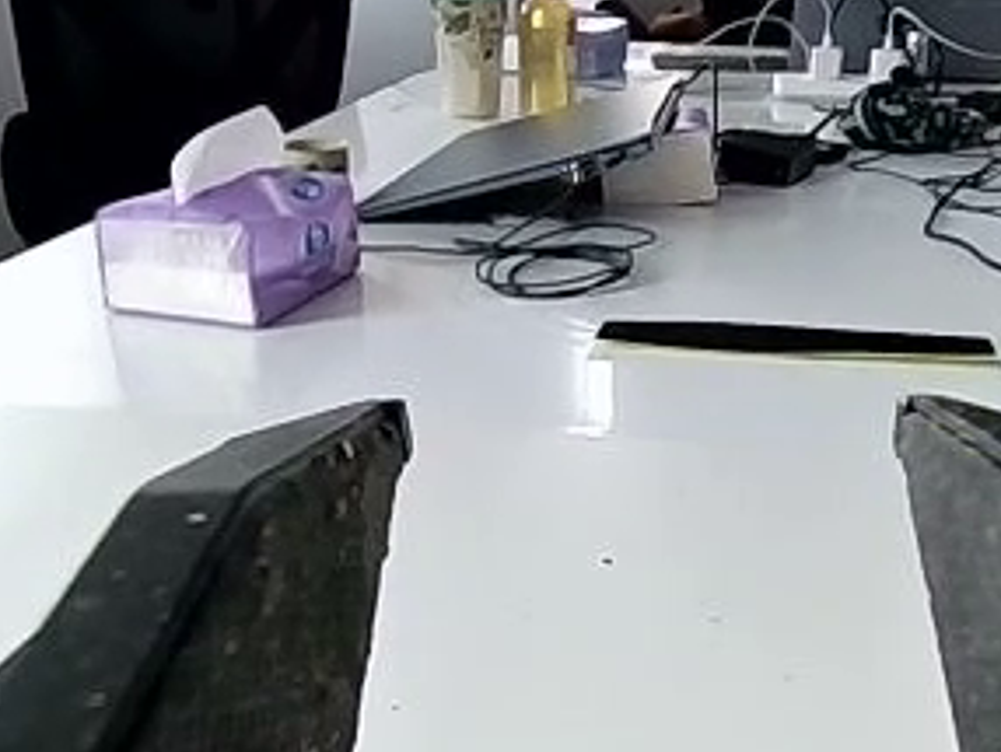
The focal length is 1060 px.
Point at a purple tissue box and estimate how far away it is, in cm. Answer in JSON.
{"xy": [257, 246], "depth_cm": 58.1}
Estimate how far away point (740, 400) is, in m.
0.51
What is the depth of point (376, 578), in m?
0.09
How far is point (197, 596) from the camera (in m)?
0.06
